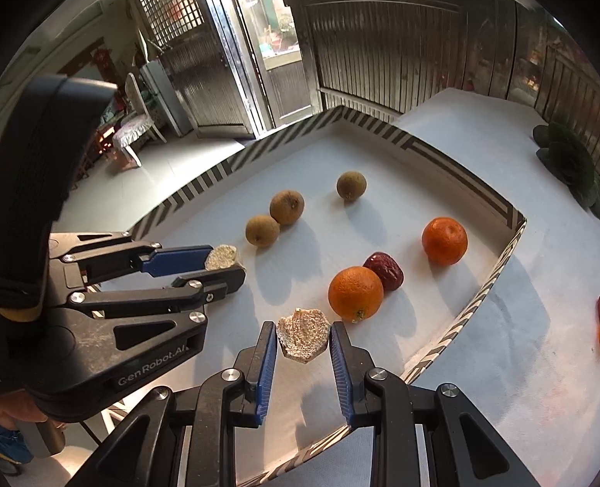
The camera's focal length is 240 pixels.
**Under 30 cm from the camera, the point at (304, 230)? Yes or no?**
Yes.

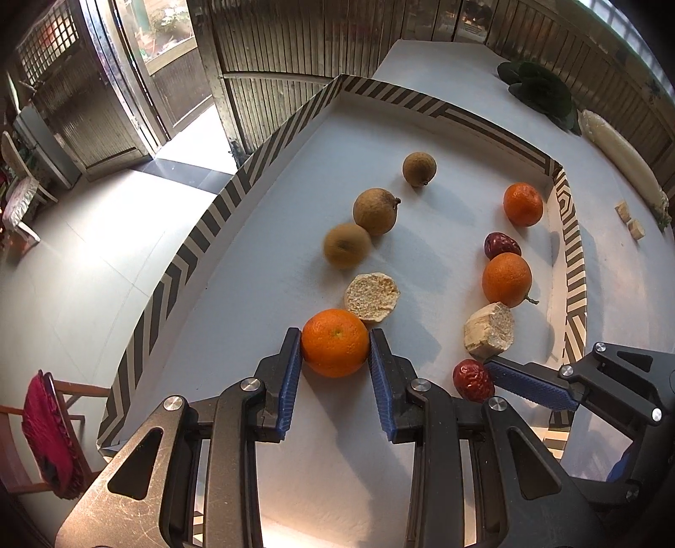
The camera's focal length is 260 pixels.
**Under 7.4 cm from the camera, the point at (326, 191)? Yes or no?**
No.

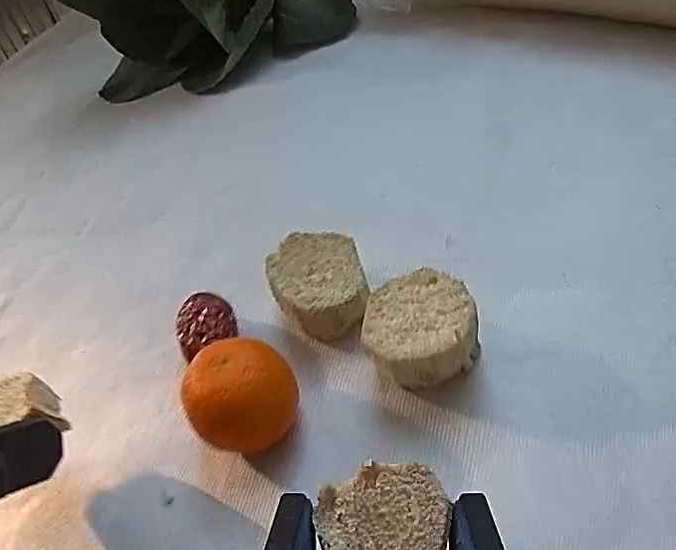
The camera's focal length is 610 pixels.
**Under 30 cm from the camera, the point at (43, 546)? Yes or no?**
Yes.

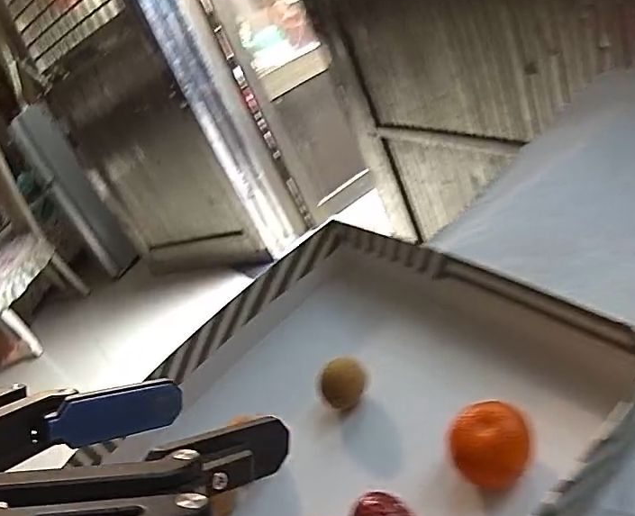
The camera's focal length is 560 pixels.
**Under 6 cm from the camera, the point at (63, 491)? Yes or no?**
No.

